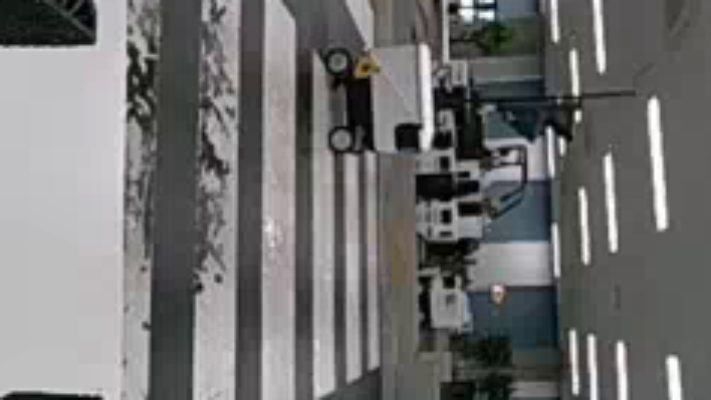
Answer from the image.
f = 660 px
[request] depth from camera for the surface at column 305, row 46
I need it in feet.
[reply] It's about 13.4 feet away.
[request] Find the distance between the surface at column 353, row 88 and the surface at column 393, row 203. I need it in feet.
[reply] I'd say 8.5 feet.
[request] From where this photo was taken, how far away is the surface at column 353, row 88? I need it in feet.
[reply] 15.6 feet.
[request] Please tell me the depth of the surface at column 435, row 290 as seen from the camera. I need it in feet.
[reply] Roughly 29.5 feet.
